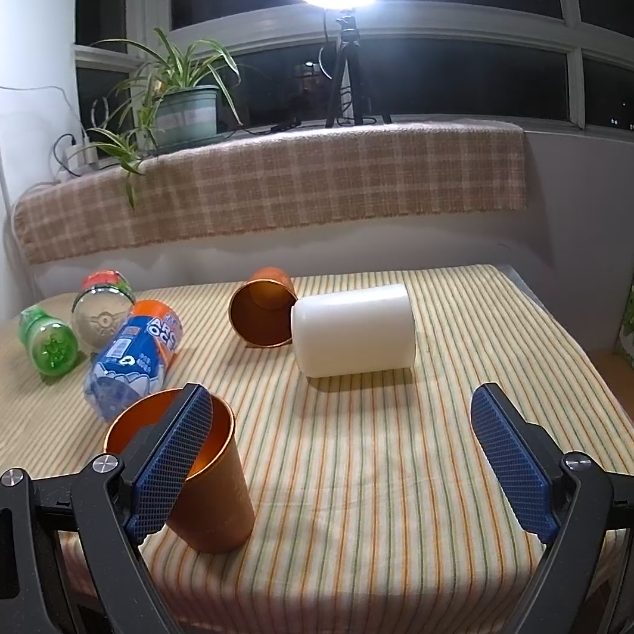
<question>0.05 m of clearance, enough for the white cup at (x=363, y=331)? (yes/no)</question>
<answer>no</answer>
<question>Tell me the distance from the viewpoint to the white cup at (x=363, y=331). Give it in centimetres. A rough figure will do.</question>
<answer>It's about 28 cm away.</answer>
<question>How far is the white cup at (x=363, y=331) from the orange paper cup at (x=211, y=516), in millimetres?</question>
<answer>Straight line: 174 mm.</answer>
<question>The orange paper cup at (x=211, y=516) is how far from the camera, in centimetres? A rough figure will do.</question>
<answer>Its depth is about 15 cm.</answer>
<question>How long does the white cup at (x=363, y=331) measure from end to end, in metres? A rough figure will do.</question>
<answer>It's about 0.09 m long.</answer>
